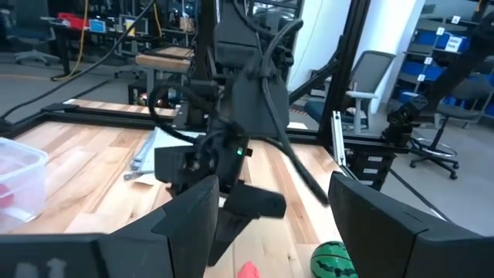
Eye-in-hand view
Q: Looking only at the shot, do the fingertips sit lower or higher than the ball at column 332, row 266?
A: higher
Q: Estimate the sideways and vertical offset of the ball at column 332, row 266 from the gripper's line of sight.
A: 3.2 inches right, 6.6 inches down
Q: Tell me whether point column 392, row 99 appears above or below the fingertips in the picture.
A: above
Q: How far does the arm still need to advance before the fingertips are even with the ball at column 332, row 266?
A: 4.6 inches
